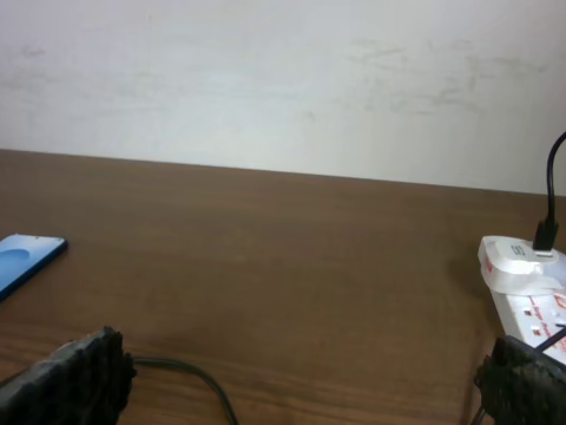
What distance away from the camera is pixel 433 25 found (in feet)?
1.638

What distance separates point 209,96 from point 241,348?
42.5 cm

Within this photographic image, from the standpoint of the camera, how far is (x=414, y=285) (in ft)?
1.279

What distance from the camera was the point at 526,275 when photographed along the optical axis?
32.0 cm

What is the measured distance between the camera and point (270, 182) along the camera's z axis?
61.5 cm

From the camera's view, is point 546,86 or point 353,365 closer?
point 353,365

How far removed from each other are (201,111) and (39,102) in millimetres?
292

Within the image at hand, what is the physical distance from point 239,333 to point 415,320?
160mm

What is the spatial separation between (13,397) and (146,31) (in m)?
0.624

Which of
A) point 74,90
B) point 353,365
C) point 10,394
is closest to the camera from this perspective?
point 10,394

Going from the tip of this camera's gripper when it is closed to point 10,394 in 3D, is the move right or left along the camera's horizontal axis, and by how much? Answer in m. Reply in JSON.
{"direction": "left", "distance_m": 0.051}

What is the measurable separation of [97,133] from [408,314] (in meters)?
0.602

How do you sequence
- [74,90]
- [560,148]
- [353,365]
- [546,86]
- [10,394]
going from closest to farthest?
[10,394] < [353,365] < [546,86] < [560,148] < [74,90]

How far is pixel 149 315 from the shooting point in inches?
14.00

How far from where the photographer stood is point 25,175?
63.7 centimetres

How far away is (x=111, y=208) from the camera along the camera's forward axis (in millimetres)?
540

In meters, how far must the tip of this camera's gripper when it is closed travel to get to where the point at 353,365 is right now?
0.232

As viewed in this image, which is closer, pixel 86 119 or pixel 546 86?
pixel 546 86

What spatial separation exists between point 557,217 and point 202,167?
0.554 metres

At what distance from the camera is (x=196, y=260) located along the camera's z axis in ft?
1.416

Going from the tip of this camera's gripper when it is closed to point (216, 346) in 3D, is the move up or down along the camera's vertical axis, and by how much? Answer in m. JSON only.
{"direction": "down", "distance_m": 0.077}

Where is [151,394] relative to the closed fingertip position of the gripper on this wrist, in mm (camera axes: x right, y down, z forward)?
(-102, 98, 190)

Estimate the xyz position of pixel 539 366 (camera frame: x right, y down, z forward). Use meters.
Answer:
(0.050, 0.030, 0.071)

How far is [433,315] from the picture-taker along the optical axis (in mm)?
350

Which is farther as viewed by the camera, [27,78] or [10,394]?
[27,78]

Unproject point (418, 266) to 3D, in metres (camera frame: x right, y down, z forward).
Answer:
(0.151, 0.060, 0.416)

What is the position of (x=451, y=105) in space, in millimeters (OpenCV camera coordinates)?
(247, -156, 542)
